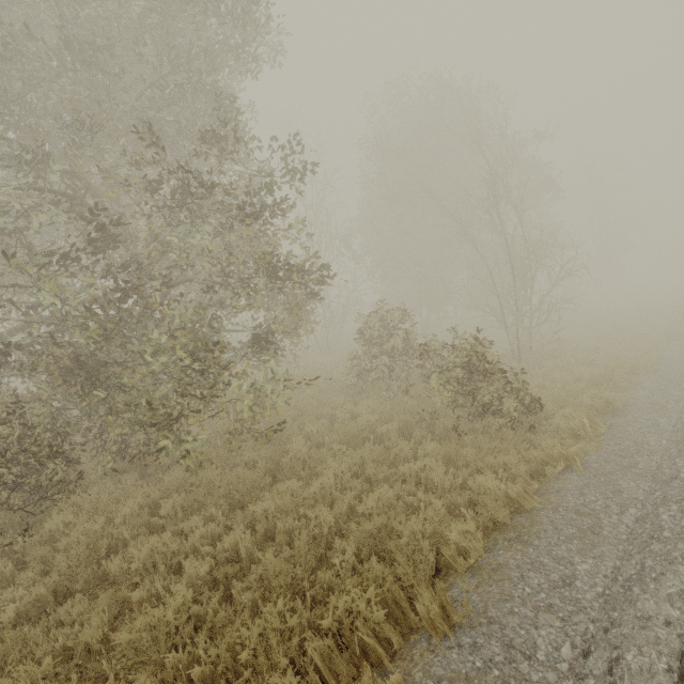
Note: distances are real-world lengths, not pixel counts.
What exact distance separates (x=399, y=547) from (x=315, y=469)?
2905 millimetres

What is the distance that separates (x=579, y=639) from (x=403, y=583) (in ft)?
5.48

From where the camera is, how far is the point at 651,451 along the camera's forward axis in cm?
582

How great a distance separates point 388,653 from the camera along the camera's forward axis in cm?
342

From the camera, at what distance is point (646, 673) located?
102 inches

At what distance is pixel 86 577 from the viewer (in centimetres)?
491

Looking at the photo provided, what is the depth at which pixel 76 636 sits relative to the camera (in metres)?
4.09

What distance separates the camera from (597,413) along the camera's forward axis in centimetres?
823

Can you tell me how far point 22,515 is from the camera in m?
6.25

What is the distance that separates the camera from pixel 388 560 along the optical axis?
457 centimetres

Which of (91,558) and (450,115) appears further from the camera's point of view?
(450,115)

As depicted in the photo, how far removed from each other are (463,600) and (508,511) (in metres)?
1.77

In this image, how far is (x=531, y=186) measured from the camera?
72.5ft

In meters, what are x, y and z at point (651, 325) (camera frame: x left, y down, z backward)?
(-15.63, -0.84, -17.28)

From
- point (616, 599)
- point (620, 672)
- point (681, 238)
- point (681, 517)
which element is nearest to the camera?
point (620, 672)

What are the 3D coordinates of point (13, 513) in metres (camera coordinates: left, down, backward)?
(5.92, 3.09, -6.16)

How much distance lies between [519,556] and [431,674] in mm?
1770

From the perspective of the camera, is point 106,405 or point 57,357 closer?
point 57,357

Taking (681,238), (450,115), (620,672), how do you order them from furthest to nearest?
(681,238) > (450,115) > (620,672)

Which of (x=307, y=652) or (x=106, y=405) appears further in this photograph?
(x=106, y=405)

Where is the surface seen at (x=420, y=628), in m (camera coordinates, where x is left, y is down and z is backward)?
(-0.81, 2.97, -3.54)

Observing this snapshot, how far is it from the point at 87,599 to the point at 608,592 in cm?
612

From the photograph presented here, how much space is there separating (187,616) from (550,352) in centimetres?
1536
